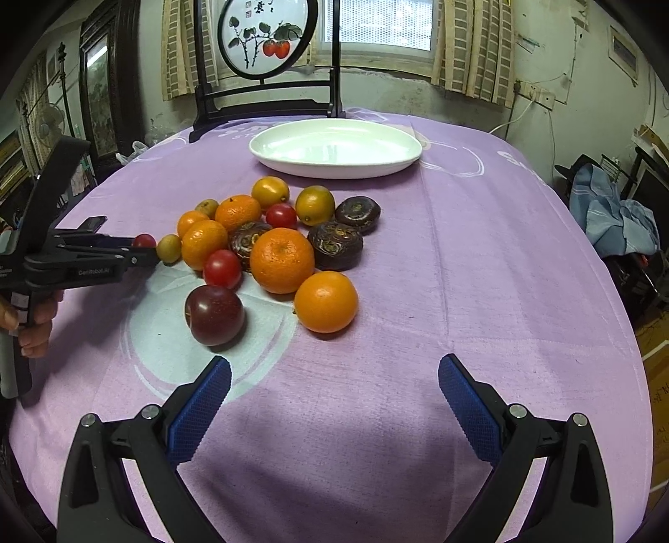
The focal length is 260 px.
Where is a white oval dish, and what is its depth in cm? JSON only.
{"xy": [310, 148], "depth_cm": 37.5}
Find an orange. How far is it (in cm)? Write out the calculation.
Position in the image: (282, 255)
Opposite edges: (258, 282), (304, 237)
Span in pixels = sqrt((304 - 258)^2 + (282 - 237)^2) = 64 px
Physical span ≈ 4.4 cm
Depth = focal length * physical span / span in pixels = 260 * 4.4 / 64 = 17.9 cm
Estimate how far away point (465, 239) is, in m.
0.226
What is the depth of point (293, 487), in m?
0.100
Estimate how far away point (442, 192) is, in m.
0.283
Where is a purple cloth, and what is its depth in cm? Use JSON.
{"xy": [335, 440], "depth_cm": 11.9}
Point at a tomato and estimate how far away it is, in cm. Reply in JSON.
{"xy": [221, 270], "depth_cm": 17.2}
